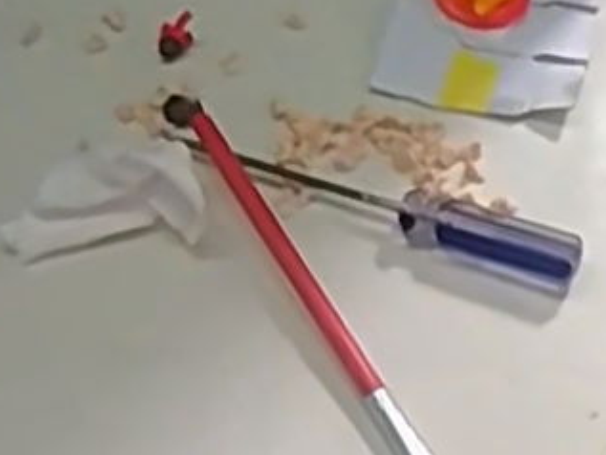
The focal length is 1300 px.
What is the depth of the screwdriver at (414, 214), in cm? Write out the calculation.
Opposite edges: (234, 156), (576, 269)
Real size parallel to the image plane ≈ 10.1 cm
Apparent size = √((576 − 234)² + (269 − 156)²) = 360 px
Depth = focal length × real size / apparent size = 1300 × 10.1 / 360 = 36.5 cm
